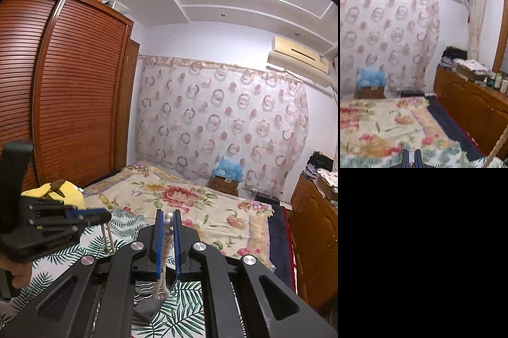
dist the bed seen at (x=354, y=131) to the point at (x=340, y=65): 4.0 feet
lens-to-bed seen at (x=354, y=131) distance: 2.7 feet
lens-to-point at (x=419, y=24) distance: 6.5 feet
more remote of the point at (x=468, y=29) and the point at (x=381, y=78): The point at (x=468, y=29)
the point at (x=340, y=65) distance from viewpoint: 5.5 feet
estimated depth of the point at (x=474, y=10): 6.4 feet
closer one (the point at (x=498, y=69), the point at (x=417, y=80)): The point at (x=498, y=69)
the point at (x=468, y=29) → the point at (x=419, y=24) length: 2.8 feet
